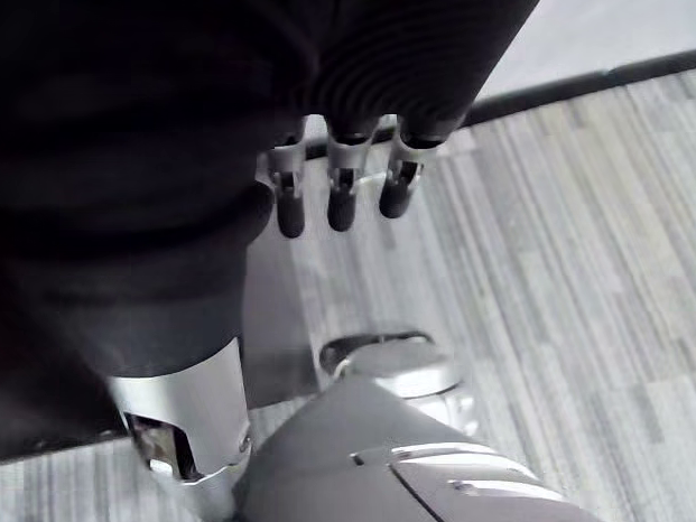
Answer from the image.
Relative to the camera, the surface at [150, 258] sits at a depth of 0.05 meters.
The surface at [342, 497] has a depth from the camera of 0.11 meters.
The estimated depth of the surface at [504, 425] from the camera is 0.54 meters.
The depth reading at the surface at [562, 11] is 0.58 meters.
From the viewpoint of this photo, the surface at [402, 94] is 0.08 meters away.
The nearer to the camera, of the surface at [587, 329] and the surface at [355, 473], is the surface at [355, 473].
